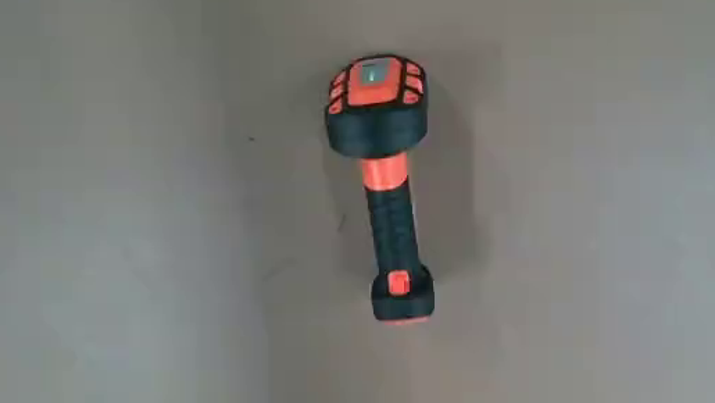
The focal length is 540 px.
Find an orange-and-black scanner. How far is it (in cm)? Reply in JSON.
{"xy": [376, 111], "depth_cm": 34.0}
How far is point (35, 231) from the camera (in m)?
0.455
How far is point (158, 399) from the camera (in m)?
0.496
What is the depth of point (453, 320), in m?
0.467
